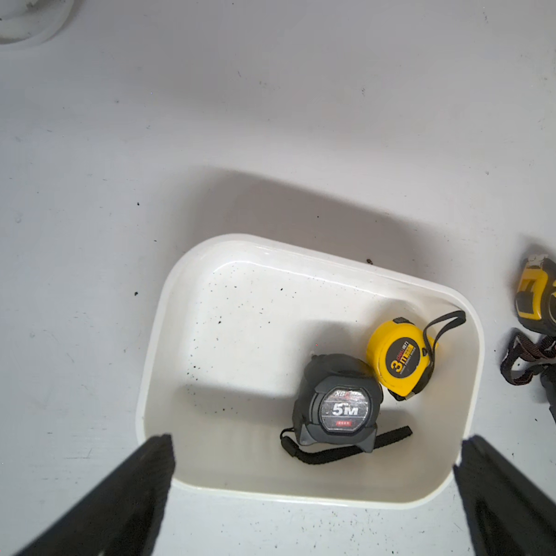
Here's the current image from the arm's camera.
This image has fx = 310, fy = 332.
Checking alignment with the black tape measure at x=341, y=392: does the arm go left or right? right
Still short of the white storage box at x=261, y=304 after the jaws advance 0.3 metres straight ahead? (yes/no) no
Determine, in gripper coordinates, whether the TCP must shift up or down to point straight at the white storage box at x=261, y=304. down
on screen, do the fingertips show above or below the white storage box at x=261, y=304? below
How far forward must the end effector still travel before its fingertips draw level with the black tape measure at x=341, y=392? 0.118 metres
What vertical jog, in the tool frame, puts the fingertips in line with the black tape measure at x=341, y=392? down by 0.104 metres
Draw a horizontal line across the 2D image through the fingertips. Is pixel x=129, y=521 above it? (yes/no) no
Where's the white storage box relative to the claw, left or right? left
